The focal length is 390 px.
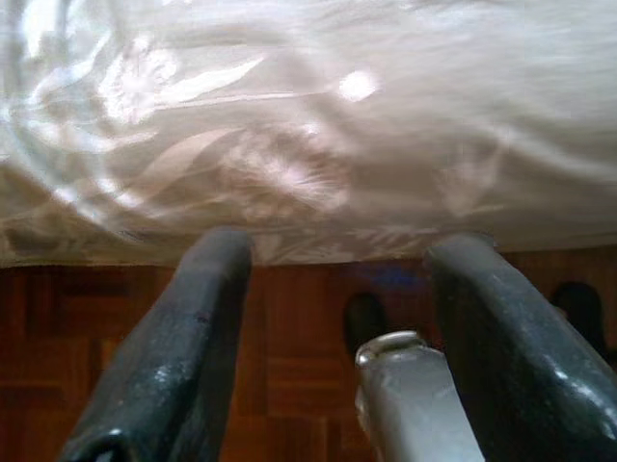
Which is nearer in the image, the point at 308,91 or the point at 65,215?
the point at 308,91

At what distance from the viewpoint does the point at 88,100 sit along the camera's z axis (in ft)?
0.995

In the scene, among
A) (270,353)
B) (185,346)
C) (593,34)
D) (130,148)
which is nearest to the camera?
(185,346)

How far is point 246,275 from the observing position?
0.093 m

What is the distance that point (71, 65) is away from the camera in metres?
0.306

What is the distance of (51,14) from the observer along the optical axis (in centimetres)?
30.9

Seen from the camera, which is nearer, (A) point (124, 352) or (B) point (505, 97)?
(A) point (124, 352)

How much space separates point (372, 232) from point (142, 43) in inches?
8.78

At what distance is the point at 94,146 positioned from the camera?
30.3 centimetres

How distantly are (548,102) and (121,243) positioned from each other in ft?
1.064

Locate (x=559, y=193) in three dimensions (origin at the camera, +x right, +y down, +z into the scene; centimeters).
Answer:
(15.9, -2.3, 24.3)

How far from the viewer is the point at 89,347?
32.49 inches

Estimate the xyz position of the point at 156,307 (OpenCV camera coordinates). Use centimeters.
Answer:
(-2.6, 1.3, 6.7)

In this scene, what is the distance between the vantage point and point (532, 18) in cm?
22.9

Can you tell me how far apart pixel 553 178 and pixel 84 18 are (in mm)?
359

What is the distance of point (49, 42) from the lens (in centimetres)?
31.0

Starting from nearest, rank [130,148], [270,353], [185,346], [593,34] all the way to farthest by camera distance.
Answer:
[185,346] → [593,34] → [130,148] → [270,353]

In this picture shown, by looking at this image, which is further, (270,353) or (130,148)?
(270,353)

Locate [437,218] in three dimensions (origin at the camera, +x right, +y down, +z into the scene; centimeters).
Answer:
(8.9, -0.8, 26.7)

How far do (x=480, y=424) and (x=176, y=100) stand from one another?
28.0 cm

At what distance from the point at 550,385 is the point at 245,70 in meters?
0.267

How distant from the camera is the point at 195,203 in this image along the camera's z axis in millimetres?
294

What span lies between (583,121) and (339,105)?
14.6cm
